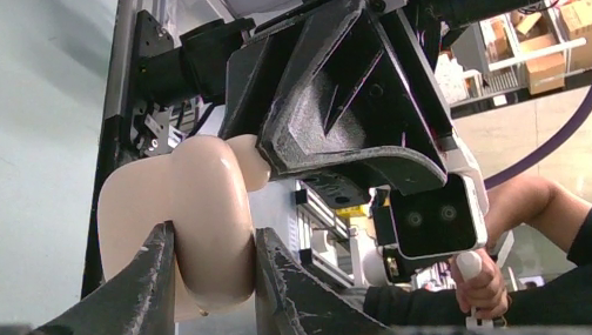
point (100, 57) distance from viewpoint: 21.1 inches
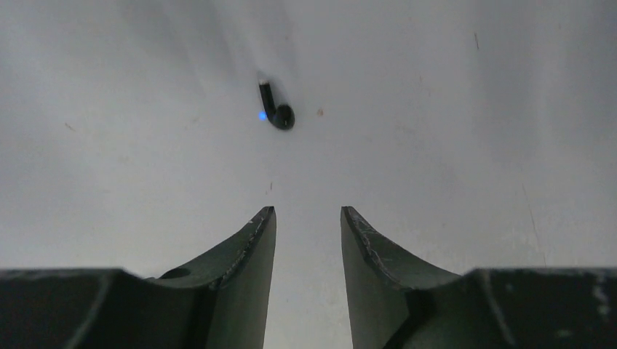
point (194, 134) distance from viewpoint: 7.3 inches
